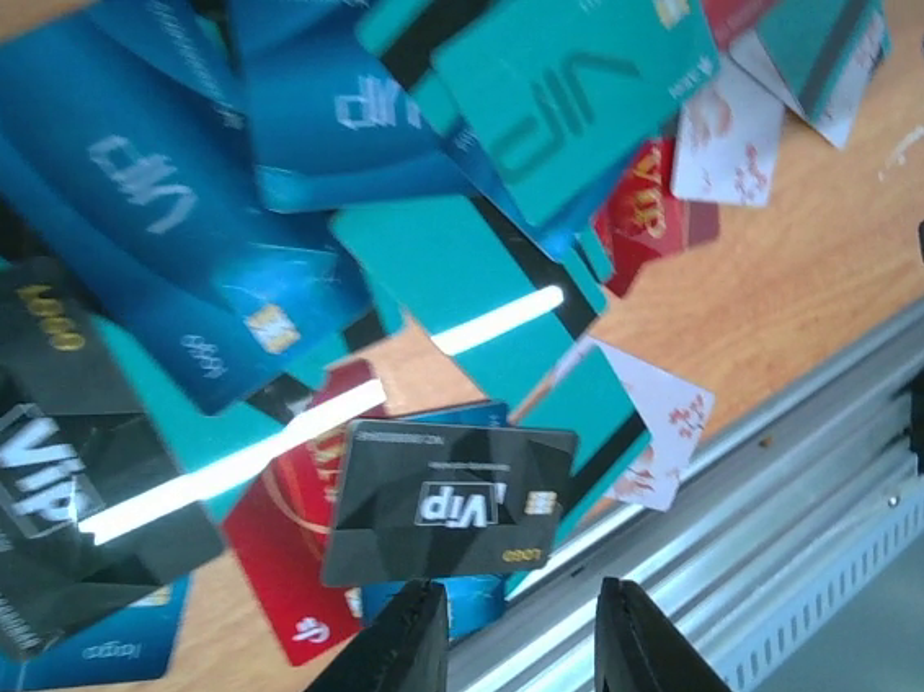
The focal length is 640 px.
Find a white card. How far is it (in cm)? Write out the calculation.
Pixel: (730, 123)
Edge pixels: (717, 202), (739, 70)
Apparent size = √((739 - 717)² + (202 - 70)²) = 134 px
True size ≈ 4.5 cm
Distance from the camera = focal length · true size / apparent size = 640 · 4.5 / 134 = 21.5 cm
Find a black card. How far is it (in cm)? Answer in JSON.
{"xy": [441, 498], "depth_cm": 20.6}
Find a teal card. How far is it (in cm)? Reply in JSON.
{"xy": [560, 85], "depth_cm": 18.2}
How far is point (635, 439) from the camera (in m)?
0.250
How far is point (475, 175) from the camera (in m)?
0.179
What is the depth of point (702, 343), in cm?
25.8
